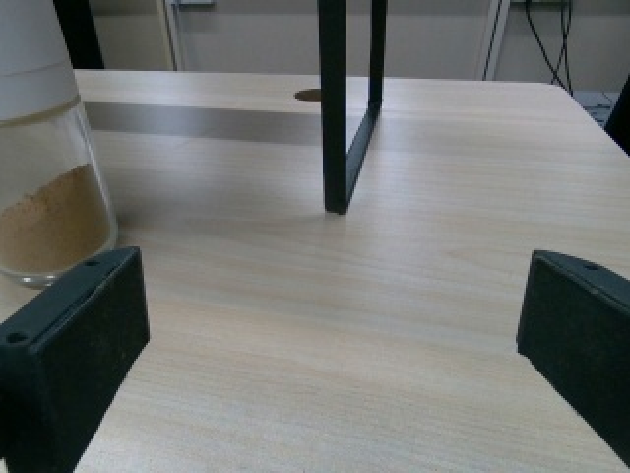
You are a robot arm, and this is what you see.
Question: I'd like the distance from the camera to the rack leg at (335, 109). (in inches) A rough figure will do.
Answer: 7 in

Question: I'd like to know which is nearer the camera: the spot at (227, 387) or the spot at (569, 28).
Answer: The spot at (227, 387)

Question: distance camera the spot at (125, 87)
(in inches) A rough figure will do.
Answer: 18 in

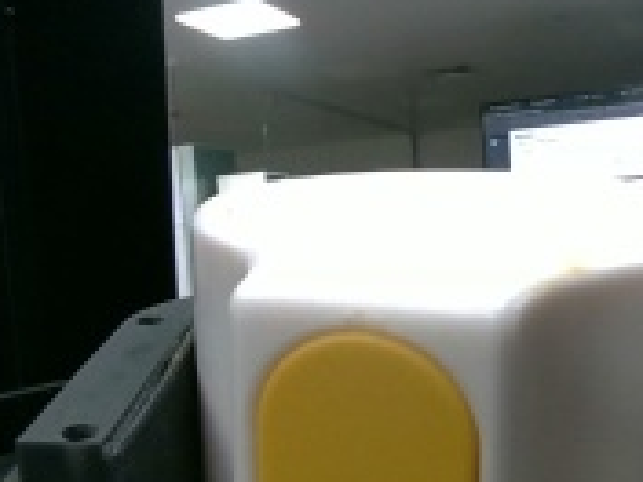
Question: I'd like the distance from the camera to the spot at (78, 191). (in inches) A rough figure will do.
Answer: 55 in

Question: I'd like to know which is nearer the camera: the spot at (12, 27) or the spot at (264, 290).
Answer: The spot at (264, 290)

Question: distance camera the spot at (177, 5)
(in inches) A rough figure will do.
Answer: 168 in

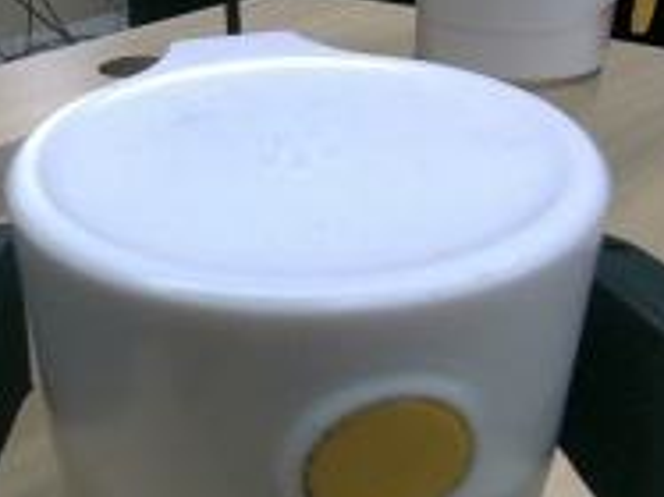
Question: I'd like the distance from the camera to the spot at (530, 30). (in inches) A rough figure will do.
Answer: 9 in

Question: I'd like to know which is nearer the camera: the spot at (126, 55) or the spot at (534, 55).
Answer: The spot at (534, 55)

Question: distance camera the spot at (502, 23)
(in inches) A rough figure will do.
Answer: 9 in

